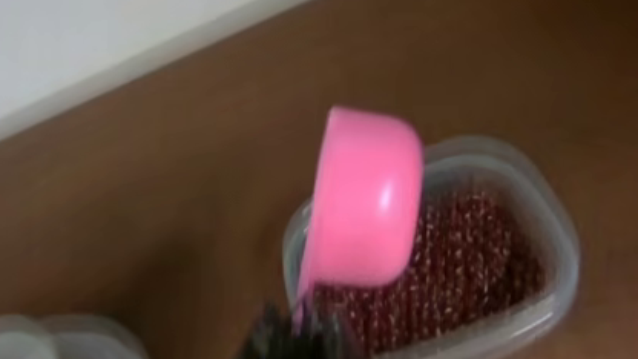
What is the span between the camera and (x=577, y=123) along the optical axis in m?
0.394

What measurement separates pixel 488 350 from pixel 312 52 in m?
0.355

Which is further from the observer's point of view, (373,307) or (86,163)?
(86,163)

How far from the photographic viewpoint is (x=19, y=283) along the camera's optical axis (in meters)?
0.468

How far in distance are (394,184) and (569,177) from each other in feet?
1.026

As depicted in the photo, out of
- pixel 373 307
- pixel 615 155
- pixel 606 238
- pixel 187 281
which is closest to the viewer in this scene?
pixel 373 307

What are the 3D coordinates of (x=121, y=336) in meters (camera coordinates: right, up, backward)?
(-0.160, -0.127, -0.409)

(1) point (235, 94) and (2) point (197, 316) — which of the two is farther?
(1) point (235, 94)

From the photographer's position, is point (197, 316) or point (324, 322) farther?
point (197, 316)

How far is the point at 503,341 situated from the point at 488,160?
0.360 ft

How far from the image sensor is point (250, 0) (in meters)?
0.545

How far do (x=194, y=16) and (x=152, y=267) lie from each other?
27.8 cm

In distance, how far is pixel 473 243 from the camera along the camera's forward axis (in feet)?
1.068

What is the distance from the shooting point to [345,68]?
49.7cm

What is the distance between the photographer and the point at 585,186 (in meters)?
0.366

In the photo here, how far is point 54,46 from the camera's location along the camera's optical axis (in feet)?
1.705

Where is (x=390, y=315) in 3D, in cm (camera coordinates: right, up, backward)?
(4.3, -8.2, -30.9)

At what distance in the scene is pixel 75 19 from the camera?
503 millimetres

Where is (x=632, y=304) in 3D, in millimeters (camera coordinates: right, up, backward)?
(197, -78, -319)

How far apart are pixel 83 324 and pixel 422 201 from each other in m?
0.302

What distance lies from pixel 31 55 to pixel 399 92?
394mm

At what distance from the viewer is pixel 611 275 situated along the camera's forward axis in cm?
33.1

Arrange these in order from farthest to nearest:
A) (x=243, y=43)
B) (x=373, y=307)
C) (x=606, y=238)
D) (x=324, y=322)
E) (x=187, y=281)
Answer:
(x=243, y=43), (x=187, y=281), (x=606, y=238), (x=373, y=307), (x=324, y=322)
